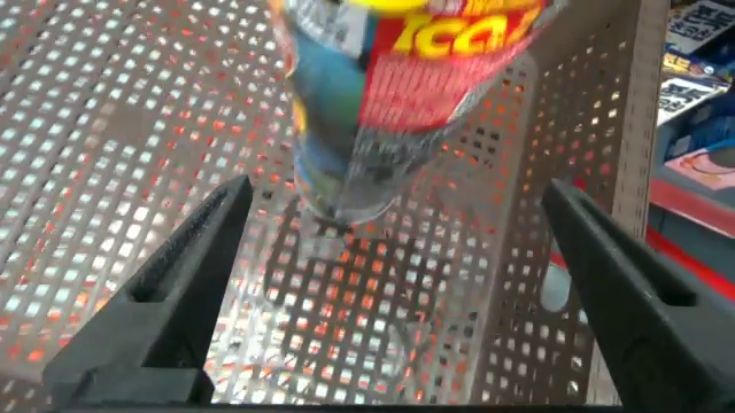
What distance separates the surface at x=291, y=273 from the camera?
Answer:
About 23.2 cm from the camera.
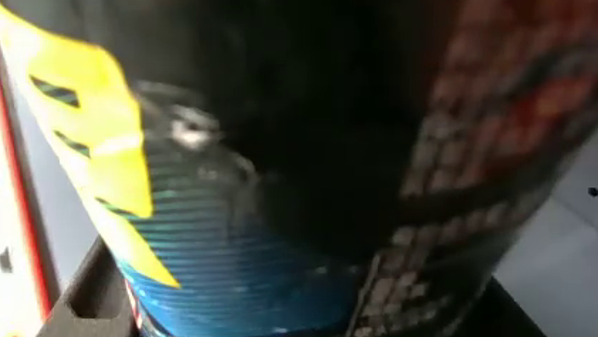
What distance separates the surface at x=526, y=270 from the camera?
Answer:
About 26.9 cm from the camera.
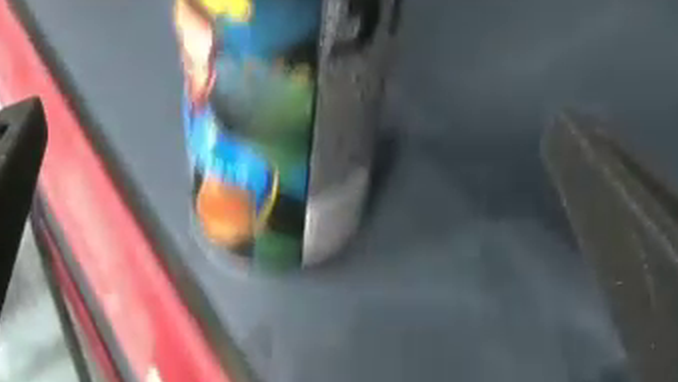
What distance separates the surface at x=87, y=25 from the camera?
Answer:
About 31.9 cm from the camera.
